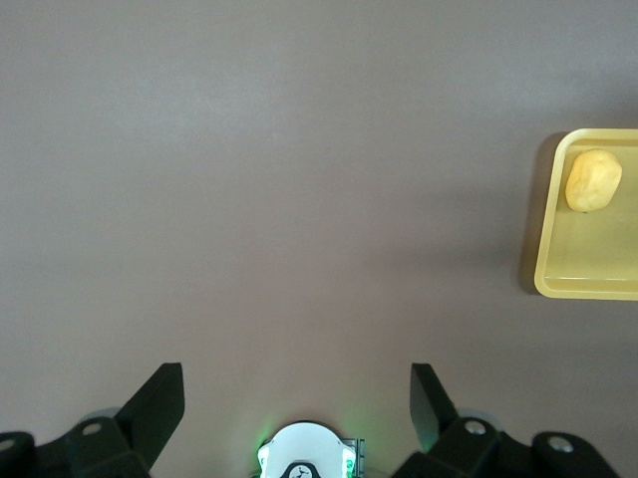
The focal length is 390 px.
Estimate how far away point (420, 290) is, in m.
0.643
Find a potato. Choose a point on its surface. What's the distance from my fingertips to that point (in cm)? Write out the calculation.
Where the fingertips would meet: at (297, 389), depth ≈ 16.4 cm
Potato: at (593, 179), depth ≈ 54.5 cm
Forward = object depth - fingertip depth = 54.5 - 16.4 = 38.1 cm
Right of the fingertips ≈ 39.7 cm
Down from the fingertips ≈ -15.3 cm
Distance = sqrt(forward^2 + right^2 + down^2) = sqrt(38.1^2 + 39.7^2 + (-15.3)^2) = 57.1 cm
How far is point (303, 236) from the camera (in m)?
0.633
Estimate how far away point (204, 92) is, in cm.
58.6
